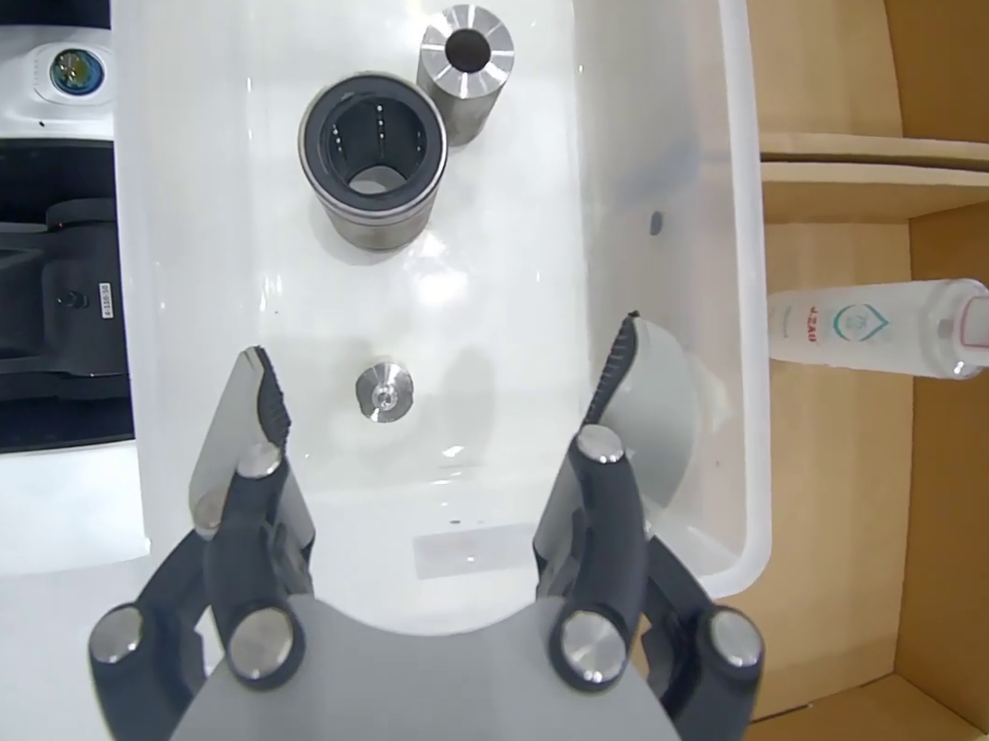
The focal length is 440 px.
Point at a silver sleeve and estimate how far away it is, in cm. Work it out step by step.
Pixel: (464, 67)
Edge pixels: (419, 52), (499, 92)
Size in the image = √((499 - 419)² + (92 - 52)²) = 89 px
True size ≈ 3.5 cm
Depth = focal length · true size / size in the image = 440 · 3.5 / 89 = 17.3 cm
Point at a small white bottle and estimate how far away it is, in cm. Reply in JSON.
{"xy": [895, 326], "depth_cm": 16.6}
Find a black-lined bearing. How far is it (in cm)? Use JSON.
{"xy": [372, 161], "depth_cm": 21.1}
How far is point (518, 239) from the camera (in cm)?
22.9
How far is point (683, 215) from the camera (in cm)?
16.4
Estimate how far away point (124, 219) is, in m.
0.119
